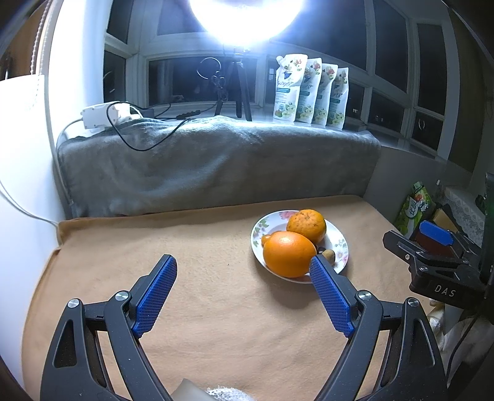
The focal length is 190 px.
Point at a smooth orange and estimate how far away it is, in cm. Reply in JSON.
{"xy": [289, 252], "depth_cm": 23.5}
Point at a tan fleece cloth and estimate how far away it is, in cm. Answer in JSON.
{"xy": [232, 324], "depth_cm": 21.9}
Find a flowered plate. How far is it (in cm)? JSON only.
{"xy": [275, 221], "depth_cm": 37.8}
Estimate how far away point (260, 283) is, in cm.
28.0
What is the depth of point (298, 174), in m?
0.42
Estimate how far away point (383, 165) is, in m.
0.48
